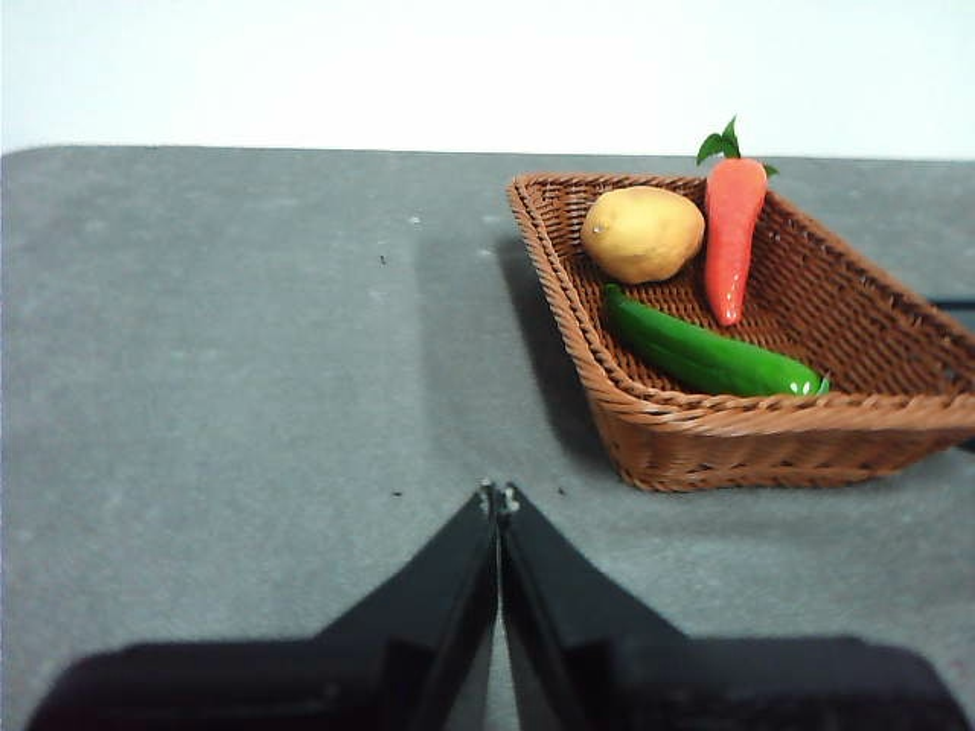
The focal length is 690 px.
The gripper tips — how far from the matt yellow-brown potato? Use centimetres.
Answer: 33.7 cm
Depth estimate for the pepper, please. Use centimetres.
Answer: 35.2 cm
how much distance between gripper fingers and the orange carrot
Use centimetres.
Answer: 37.1 cm
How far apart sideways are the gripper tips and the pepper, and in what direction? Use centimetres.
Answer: Right by 10.5 cm
